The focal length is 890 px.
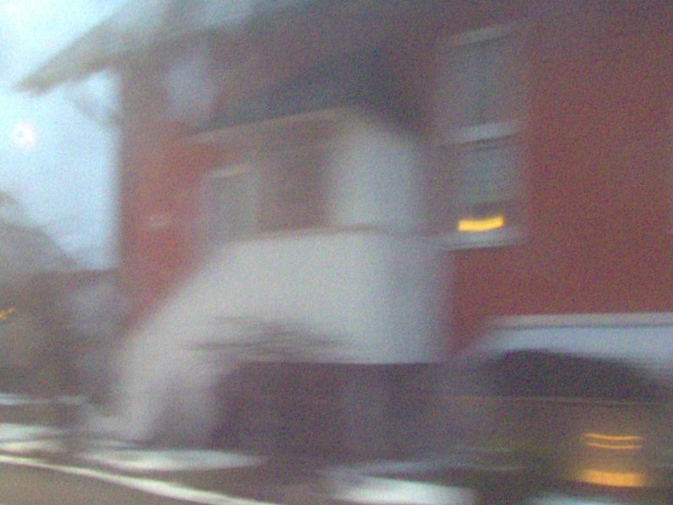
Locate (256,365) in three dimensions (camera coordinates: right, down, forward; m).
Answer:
(-0.76, 1.03, 8.42)

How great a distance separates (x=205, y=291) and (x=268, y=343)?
4.65 feet

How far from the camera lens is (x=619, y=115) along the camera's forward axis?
9.41 meters

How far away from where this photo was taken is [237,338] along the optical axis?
954 centimetres

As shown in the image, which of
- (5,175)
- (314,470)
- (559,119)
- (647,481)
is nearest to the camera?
(647,481)

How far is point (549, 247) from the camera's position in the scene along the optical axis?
31.6 feet

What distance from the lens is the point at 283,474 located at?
326 inches

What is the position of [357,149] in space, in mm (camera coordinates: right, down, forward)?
(167, -970, 9157)

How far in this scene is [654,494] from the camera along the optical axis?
752 cm

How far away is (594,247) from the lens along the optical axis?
9416 mm

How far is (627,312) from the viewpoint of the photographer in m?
9.21

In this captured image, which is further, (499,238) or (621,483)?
(499,238)

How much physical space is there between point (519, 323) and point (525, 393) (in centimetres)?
205

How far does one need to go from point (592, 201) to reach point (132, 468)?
5221 millimetres

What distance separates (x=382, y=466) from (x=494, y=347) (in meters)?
1.61

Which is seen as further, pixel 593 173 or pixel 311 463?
pixel 593 173

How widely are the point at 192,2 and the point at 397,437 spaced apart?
9.25 metres

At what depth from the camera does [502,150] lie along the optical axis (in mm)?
10287

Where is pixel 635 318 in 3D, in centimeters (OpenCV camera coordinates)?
(276, 63, 917)

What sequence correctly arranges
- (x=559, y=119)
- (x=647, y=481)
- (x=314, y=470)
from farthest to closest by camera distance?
1. (x=559, y=119)
2. (x=314, y=470)
3. (x=647, y=481)

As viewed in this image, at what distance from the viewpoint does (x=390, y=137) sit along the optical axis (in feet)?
30.9

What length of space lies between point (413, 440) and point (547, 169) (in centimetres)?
309

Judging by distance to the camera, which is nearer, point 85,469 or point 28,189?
point 85,469
